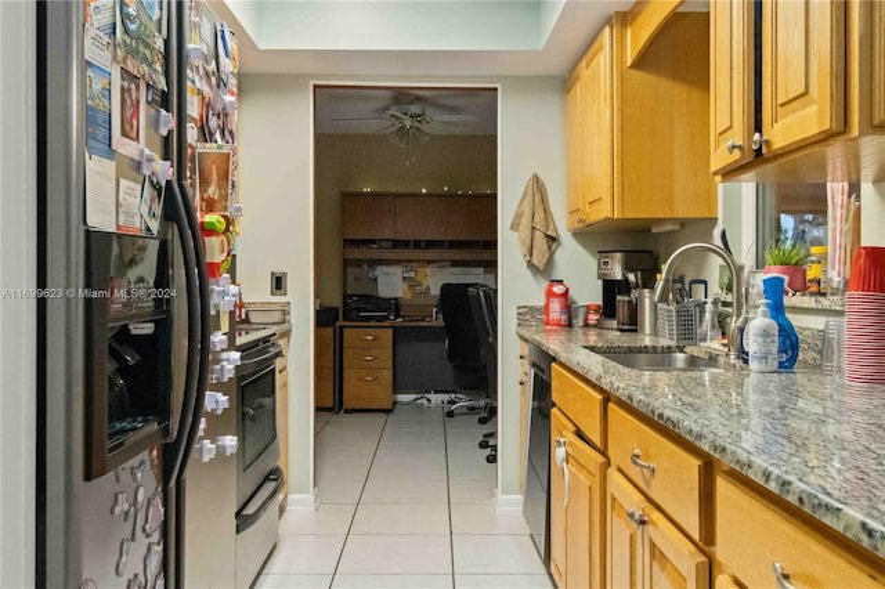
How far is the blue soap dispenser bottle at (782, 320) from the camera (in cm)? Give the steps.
Edges: (772, 274), (791, 370)
True size ≈ 24.9 cm
Size in pixels = sqrt((791 - 772)^2 + (370 - 274)^2) = 98 px
Focal length ≈ 590 px
Depth = focal length * true size / size in pixels = 590 * 24.9 / 98 = 149.9 cm
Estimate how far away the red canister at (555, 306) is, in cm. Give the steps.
Edges: (556, 279), (556, 327)
True size ≈ 24.1 cm
Size in pixels = 327 - 279 = 48 px
Depth = focal length * true size / size in pixels = 590 * 24.1 / 48 = 296.2 cm
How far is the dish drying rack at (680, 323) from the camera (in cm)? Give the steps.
Edges: (656, 322), (700, 322)
True size ≈ 16.9 cm
Size in pixels = 700 - 656 = 44 px
Depth = focal length * true size / size in pixels = 590 * 16.9 / 44 = 226.6 cm
